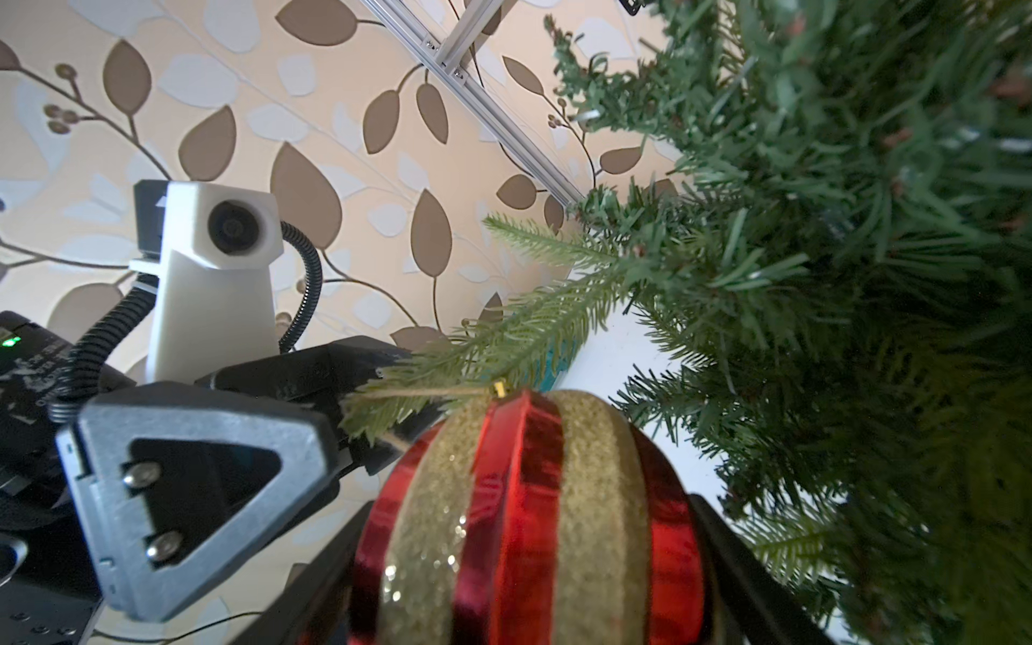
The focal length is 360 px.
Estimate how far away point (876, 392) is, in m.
0.114
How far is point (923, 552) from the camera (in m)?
0.097
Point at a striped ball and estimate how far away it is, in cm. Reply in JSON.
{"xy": [528, 538], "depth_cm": 6.2}
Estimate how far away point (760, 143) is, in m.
0.087
